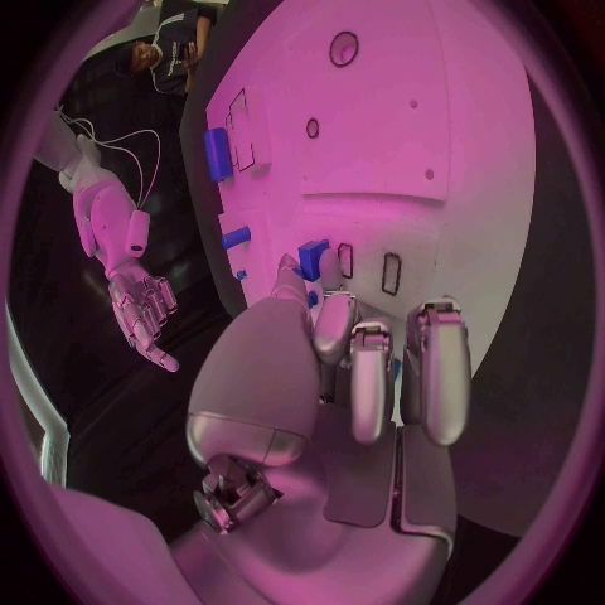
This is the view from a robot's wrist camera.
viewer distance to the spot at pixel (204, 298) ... 107.0 centimetres
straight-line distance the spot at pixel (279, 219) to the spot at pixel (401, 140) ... 13.8 centimetres
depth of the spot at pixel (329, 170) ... 10.7 centimetres
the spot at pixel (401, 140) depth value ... 6.8 centimetres
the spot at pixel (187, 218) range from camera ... 83.3 centimetres
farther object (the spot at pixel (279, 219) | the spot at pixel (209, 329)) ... the spot at pixel (209, 329)
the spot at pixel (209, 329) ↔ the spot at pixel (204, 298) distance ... 27.0 centimetres
